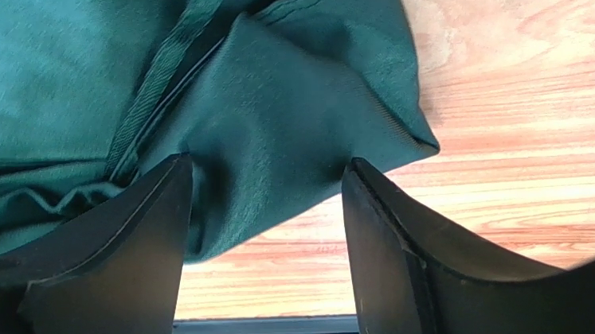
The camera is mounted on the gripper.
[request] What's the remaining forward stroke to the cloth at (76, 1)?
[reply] 3.1 cm.
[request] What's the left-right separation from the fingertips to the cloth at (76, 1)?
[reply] Left: 5.2 cm.
